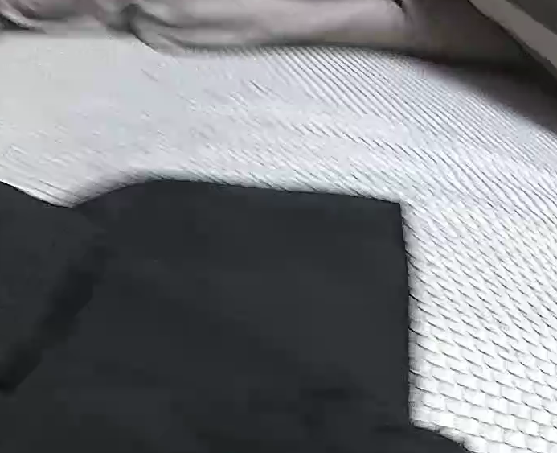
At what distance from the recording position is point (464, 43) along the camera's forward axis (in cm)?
52.2

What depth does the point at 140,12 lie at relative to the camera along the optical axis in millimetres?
578

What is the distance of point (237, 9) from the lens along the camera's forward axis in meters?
0.53

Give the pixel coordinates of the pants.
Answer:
(170,343)

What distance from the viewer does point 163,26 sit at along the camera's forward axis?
1.837 feet

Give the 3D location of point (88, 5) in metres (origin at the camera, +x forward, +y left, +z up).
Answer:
(0.602, 0.262, 0.322)

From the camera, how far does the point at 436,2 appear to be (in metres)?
0.51

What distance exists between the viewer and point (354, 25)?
530 millimetres

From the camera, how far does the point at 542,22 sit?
39.3 centimetres

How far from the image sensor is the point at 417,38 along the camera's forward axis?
0.53 m

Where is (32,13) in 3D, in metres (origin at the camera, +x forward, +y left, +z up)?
(0.635, 0.372, 0.347)
